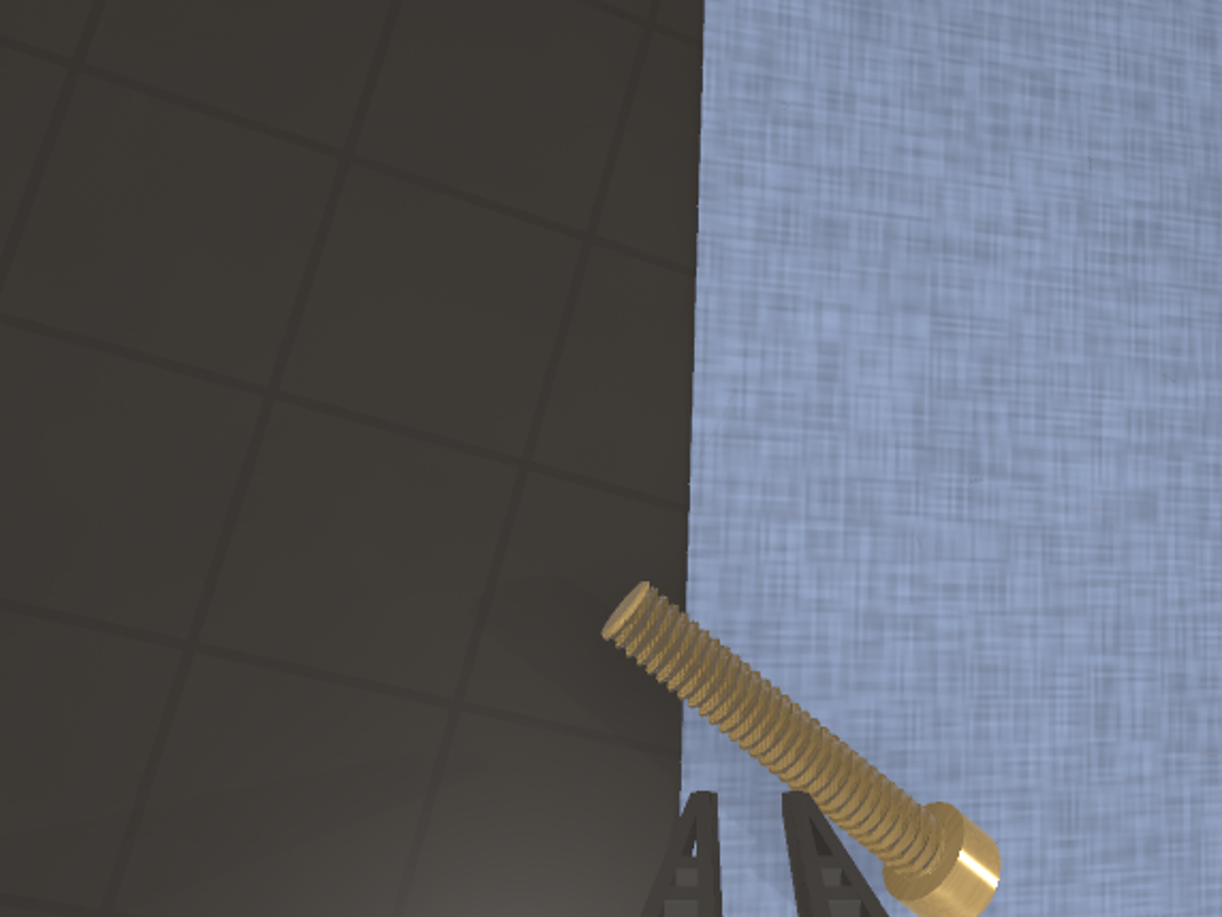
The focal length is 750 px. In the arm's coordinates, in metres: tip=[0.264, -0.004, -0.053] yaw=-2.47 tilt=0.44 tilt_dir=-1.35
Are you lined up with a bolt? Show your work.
Bolt: at (812, 759)
Going straight down, the gripper lands at: (707, 750)
Error right in the image: about 0.019 m
Error up in the image: about 0.001 m
Image right, in the arm's axes = (cos(yaw), sin(yaw)) = (cos(-2.47), sin(-2.47)) = (-0.783, -0.622)
Image up, in the arm's axes = (-sin(yaw), cos(yaw)) = (0.622, -0.783)
Move = error right * image right + error up * image up = 0.019 * (-0.783, -0.622) + 0.001 * (0.622, -0.783) = (-0.014, -0.013) m
Goal = tip + move = (0.264, -0.004) + (-0.014, -0.013) = (0.250, -0.017) m
Distance to move = sqrt((-0.014)^2 + (-0.013)^2) = 0.019 m
Lined up (within 0.02 m)? 0.019 < 0.02, so yes
